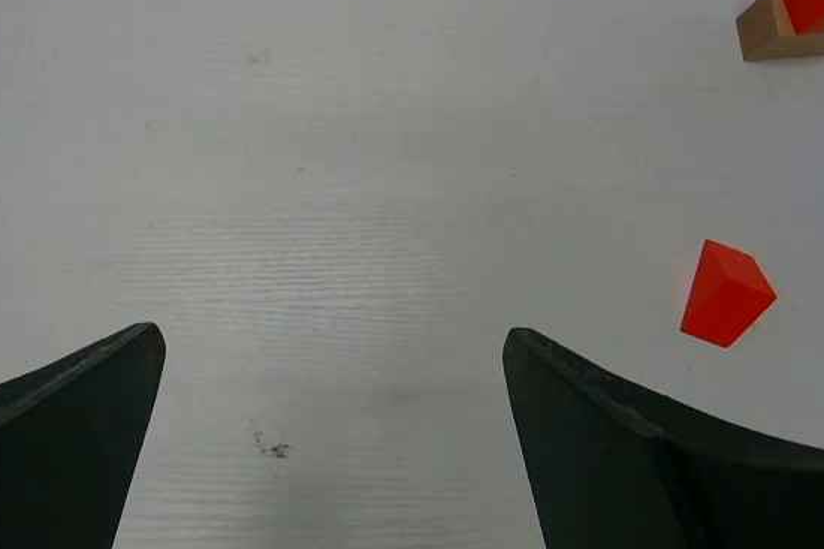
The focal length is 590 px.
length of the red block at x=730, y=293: 1.8 in.
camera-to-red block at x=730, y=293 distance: 10.2 in.
